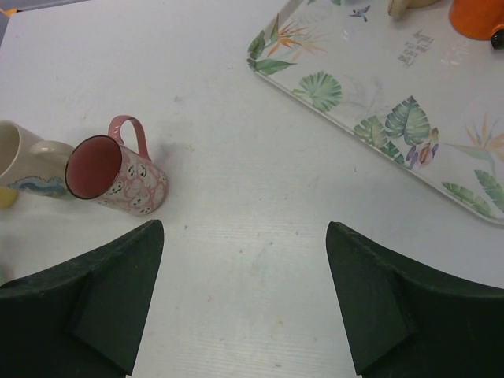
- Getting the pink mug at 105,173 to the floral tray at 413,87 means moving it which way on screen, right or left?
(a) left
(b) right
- (b)
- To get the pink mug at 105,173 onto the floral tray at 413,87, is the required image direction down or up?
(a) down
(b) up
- (b)
